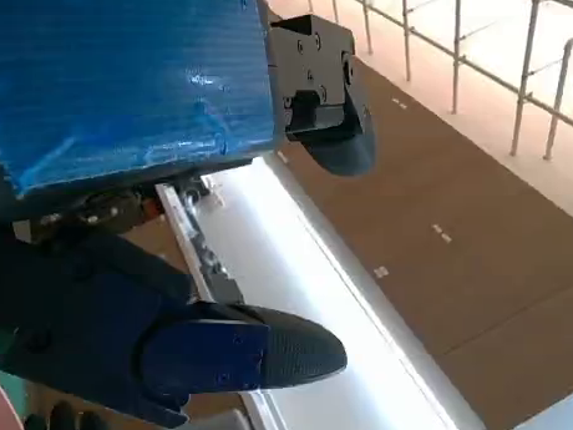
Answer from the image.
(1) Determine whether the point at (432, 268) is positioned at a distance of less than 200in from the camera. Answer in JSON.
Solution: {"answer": true}
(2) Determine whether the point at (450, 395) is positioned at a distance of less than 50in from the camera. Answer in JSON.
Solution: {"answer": false}
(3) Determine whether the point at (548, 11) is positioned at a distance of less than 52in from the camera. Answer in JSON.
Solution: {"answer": false}
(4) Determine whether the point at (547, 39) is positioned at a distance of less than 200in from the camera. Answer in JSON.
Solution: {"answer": true}
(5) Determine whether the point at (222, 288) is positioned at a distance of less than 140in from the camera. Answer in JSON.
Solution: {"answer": true}
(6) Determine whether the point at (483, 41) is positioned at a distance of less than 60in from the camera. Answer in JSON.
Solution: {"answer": false}
